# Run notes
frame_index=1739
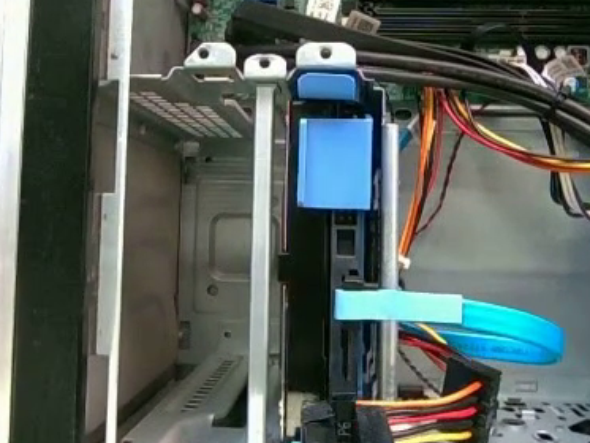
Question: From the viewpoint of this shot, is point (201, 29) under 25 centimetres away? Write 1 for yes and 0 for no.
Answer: 0

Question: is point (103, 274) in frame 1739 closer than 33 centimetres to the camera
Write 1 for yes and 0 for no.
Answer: 1

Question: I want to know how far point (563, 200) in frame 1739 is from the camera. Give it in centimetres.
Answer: 28 centimetres

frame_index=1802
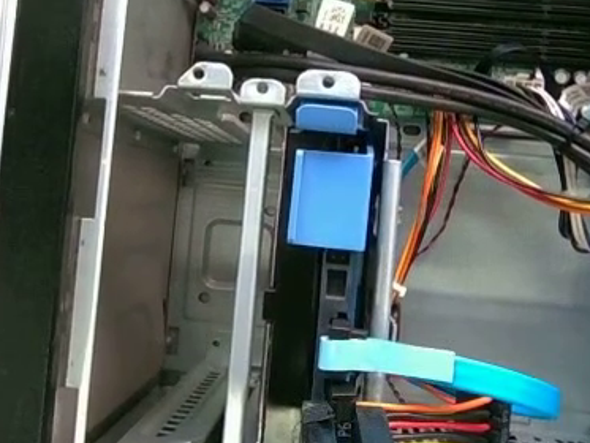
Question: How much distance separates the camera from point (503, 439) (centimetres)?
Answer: 18 centimetres

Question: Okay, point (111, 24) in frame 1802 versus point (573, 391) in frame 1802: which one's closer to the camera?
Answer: point (111, 24) in frame 1802

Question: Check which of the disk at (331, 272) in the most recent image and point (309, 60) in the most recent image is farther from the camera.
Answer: point (309, 60) in the most recent image

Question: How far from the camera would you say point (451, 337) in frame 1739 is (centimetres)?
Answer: 22 centimetres

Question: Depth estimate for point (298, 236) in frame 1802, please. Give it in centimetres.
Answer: 17 centimetres

